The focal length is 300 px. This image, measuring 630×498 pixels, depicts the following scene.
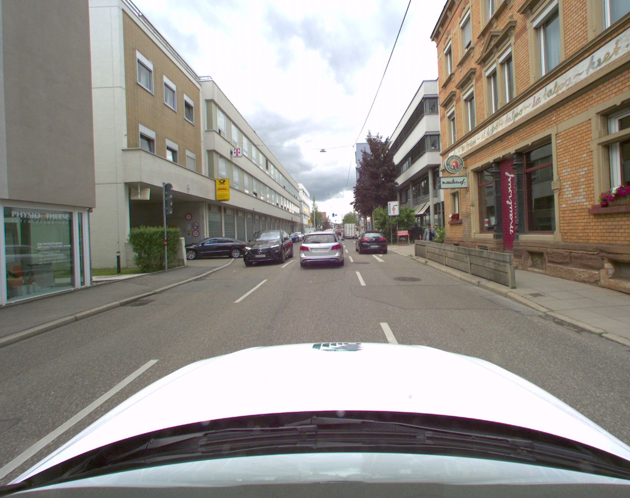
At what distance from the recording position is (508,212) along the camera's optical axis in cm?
984

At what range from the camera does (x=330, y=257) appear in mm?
11571

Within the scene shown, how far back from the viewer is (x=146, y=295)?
8.72 metres

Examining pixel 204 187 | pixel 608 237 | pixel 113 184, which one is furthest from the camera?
pixel 204 187

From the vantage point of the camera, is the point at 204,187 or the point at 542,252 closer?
the point at 542,252

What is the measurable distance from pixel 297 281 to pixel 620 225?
7709 millimetres

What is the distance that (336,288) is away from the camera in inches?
312

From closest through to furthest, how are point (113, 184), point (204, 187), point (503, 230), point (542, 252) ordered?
point (542, 252) → point (503, 230) → point (113, 184) → point (204, 187)

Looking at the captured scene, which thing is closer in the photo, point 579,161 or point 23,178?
point 579,161

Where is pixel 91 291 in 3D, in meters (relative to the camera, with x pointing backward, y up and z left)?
(-8.94, -1.17, 6.30)

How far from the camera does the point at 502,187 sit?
10.1m

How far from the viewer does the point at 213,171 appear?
77.6 ft

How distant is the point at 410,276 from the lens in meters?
9.49

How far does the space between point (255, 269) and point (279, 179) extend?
39765 millimetres

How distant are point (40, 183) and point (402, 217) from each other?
22646 mm

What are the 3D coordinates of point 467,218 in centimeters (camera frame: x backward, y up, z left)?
(-1254, 132, -668)

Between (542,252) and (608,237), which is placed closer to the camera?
(608,237)

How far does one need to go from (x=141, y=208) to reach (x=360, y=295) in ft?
74.3

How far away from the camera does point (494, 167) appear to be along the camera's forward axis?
33.4ft

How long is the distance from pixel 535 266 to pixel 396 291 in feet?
15.4

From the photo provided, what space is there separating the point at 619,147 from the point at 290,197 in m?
58.2

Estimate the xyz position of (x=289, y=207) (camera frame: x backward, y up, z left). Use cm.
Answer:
(-6136, 846, 513)

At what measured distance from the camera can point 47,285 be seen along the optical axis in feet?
30.1
